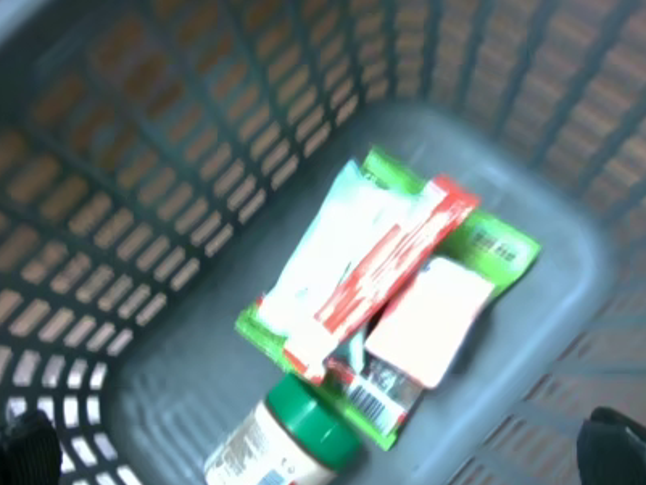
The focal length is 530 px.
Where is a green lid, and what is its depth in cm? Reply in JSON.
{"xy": [323, 434], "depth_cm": 31.0}
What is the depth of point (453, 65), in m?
0.36
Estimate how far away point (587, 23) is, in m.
0.26
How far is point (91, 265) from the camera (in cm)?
31.4
